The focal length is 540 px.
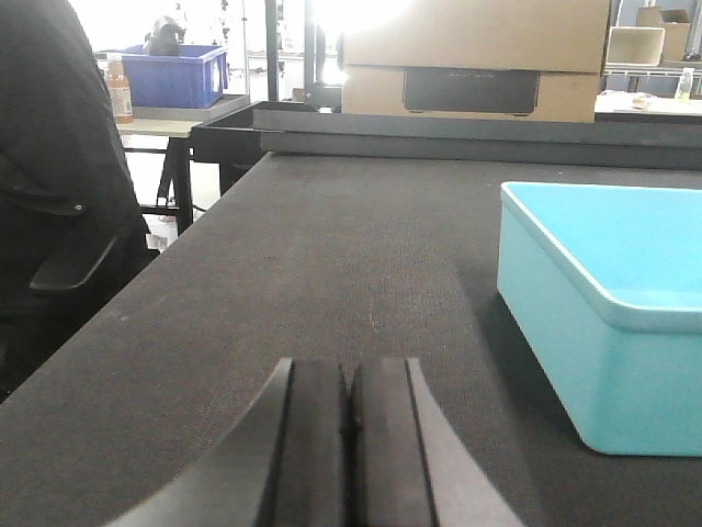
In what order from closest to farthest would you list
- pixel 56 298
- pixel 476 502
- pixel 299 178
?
pixel 476 502 < pixel 56 298 < pixel 299 178

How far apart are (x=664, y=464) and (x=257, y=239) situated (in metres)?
0.435

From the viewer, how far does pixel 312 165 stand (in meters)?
0.950

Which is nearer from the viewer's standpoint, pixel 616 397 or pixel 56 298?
pixel 616 397

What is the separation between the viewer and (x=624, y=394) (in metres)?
0.288

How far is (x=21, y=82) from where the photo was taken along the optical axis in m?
0.815

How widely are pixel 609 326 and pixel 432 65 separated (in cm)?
82.3

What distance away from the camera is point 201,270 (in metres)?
0.537

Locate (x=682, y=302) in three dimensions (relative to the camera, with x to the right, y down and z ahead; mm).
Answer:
(305, 55, 485)

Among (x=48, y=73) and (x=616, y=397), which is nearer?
(x=616, y=397)

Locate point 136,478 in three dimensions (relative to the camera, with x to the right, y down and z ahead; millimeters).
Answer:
(-105, 124, 286)

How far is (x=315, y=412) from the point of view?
0.092 metres

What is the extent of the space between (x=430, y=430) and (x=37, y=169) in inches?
36.39

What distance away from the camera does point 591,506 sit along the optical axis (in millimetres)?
274

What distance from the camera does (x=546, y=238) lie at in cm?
35.1

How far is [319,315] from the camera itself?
450 millimetres

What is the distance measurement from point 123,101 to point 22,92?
0.208m

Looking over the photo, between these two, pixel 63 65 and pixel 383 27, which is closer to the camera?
pixel 63 65

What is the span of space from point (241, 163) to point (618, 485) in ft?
2.790

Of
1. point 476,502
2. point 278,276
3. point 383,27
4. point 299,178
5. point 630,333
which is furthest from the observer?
point 383,27

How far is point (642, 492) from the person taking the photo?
28.3cm

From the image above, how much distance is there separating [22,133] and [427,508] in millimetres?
931

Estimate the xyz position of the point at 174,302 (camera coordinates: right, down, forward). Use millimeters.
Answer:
(-140, 54, 471)
